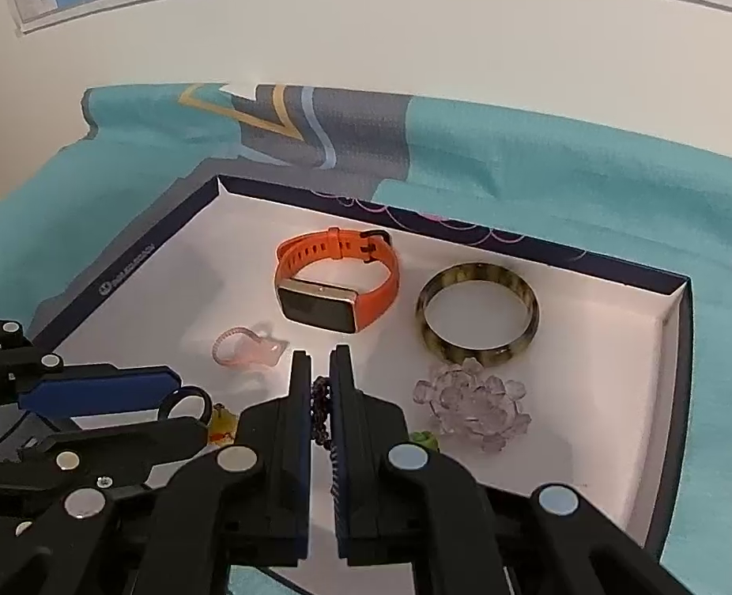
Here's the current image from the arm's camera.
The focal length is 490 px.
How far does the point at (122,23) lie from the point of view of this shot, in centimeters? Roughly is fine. 41 cm
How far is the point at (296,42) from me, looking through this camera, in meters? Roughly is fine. 0.35 m
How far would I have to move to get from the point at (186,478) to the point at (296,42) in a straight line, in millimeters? 360 mm
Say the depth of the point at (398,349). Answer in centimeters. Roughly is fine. 24 cm
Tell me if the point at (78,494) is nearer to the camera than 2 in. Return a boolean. false
